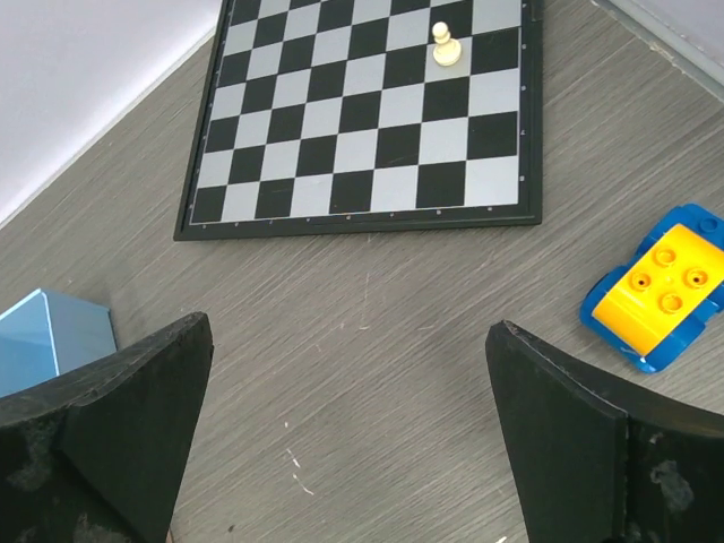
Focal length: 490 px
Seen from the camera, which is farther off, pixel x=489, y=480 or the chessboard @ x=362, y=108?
The chessboard @ x=362, y=108.
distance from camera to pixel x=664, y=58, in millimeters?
336 millimeters.
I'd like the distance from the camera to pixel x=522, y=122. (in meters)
0.341 meters.
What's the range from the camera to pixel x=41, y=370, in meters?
0.453 meters.
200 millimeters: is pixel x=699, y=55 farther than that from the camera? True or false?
True.
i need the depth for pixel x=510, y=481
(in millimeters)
301 millimeters.
